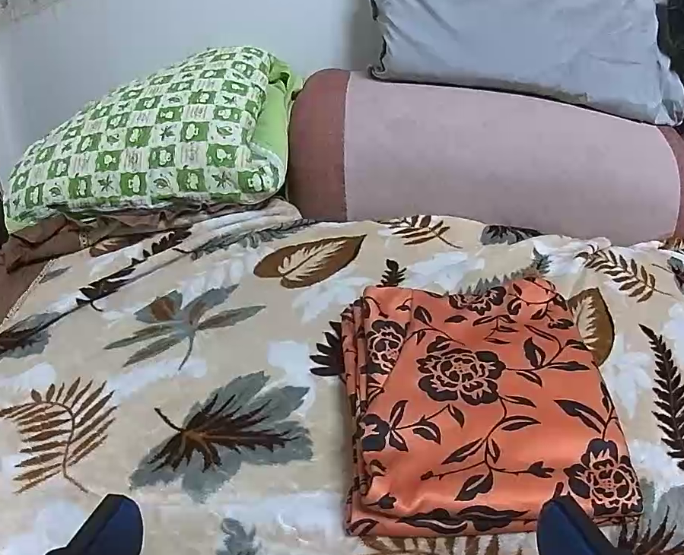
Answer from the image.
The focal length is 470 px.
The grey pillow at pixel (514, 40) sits 763 mm from the camera.
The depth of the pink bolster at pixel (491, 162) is 749 mm.
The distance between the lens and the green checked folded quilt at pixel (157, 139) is 670 mm.
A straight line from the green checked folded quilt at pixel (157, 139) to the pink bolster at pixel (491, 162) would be 537 mm long.
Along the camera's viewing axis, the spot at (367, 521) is 299 mm out.
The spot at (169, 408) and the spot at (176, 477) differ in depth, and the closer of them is the spot at (176, 477).
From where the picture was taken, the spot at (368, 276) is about 610 mm away.
